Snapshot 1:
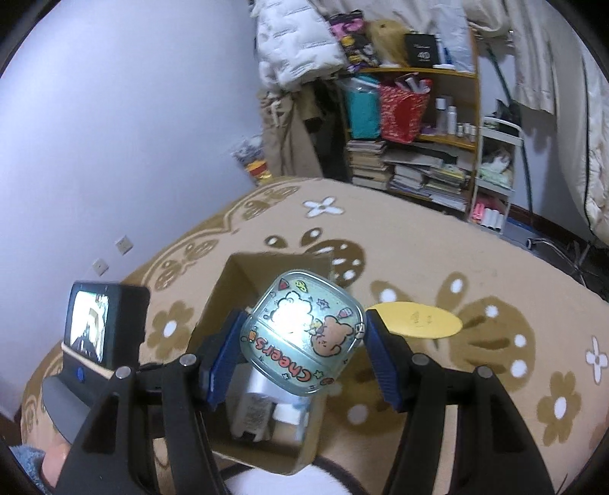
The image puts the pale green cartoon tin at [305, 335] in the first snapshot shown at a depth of 9.8 centimetres.
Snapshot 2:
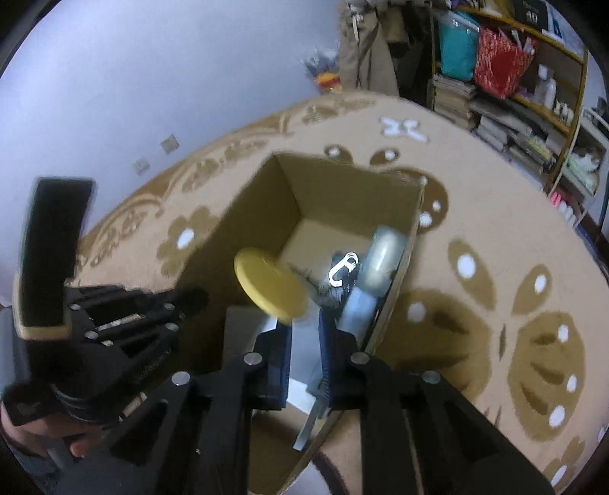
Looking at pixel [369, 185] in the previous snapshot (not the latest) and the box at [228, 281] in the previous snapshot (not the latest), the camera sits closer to the box at [228, 281] in the previous snapshot (not the latest).
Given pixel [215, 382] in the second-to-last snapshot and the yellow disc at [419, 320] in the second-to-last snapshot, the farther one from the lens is the yellow disc at [419, 320] in the second-to-last snapshot.
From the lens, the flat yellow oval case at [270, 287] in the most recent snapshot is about 12.8 centimetres away.
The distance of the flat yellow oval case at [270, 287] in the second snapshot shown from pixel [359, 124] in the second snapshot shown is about 39.9 centimetres.
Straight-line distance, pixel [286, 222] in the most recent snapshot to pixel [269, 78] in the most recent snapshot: 116.0 centimetres.
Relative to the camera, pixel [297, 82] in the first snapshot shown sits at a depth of 78.1 centimetres.
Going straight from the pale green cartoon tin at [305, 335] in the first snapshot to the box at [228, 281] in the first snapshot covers 23.2 centimetres.
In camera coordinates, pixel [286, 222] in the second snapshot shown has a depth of 26.9 centimetres.
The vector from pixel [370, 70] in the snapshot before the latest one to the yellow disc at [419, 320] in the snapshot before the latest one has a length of 106.8 centimetres.
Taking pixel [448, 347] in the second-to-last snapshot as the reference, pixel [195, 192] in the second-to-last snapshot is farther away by 100.3 centimetres.
